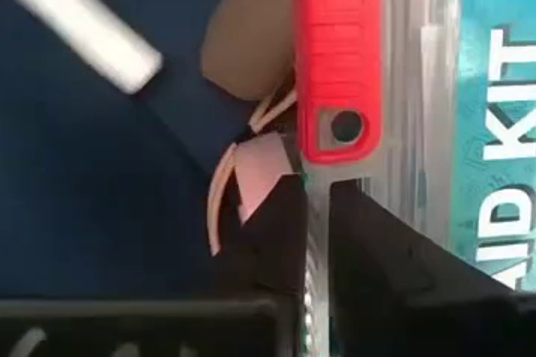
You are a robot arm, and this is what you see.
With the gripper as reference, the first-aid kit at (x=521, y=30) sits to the right.
